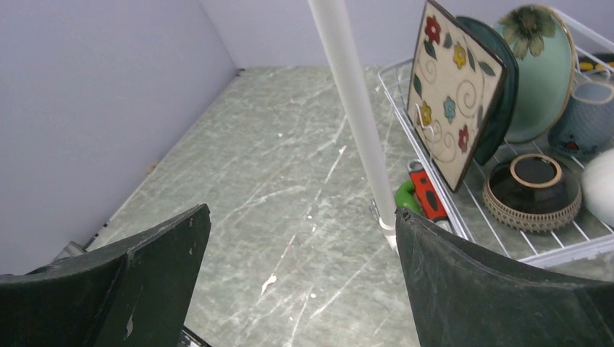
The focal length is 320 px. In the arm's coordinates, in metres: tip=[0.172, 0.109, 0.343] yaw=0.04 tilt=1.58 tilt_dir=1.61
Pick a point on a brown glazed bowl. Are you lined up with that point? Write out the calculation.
Brown glazed bowl: at (532, 191)
Where the gripper would land if lowered vertically: below the image
Error right in the image ≈ 0.188 m
Error up in the image ≈ 0.146 m
Image right, in the arm's axes = (cos(yaw), sin(yaw)) = (cos(0.04), sin(0.04)) = (0.999, 0.040)
Image up, in the arm's axes = (-sin(yaw), cos(yaw)) = (-0.040, 0.999)
Move = error right × image right + error up × image up = 0.188 × (0.999, 0.040) + 0.146 × (-0.040, 0.999) = (0.182, 0.153) m
Goal = tip + move = (0.172, 0.109) + (0.182, 0.153) = (0.354, 0.262) m
Length of the move = √(0.182² + 0.153²) = 0.238 m
Lined up (within 0.02 m)? 0.238 ≥ 0.02, so no
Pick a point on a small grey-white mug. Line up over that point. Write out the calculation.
Small grey-white mug: at (583, 119)
Where the gripper would land if lowered vertically: below the image
Error right in the image ≈ 0.281 m
Error up in the image ≈ 0.232 m
Image right, in the arm's axes = (cos(yaw), sin(yaw)) = (cos(0.04), sin(0.04)) = (0.999, 0.040)
Image up, in the arm's axes = (-sin(yaw), cos(yaw)) = (-0.040, 0.999)
Move = error right × image right + error up × image up = 0.281 × (0.999, 0.040) + 0.232 × (-0.040, 0.999) = (0.271, 0.243) m
Goal = tip + move = (0.172, 0.109) + (0.271, 0.243) = (0.443, 0.352) m
Length of the move = √(0.271² + 0.243²) = 0.364 m
Lined up to begin with (within 0.02 m)? 0.364 ≥ 0.02, so no
